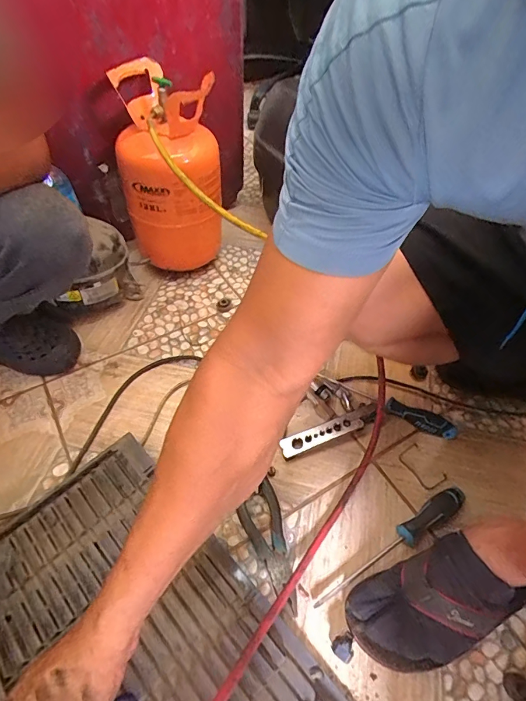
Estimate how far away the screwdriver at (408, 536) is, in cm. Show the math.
Edge pixels: (317, 607), (459, 489)
Actual size across the line of sight ≈ 24.4 cm
Apparent size = √((459 - 317)² + (607 - 489)²) = 185 px
Focal length ≈ 400 px
Distance from the camera = focal length × actual size / apparent size = 400 × 24.4 / 185 = 52.8 cm
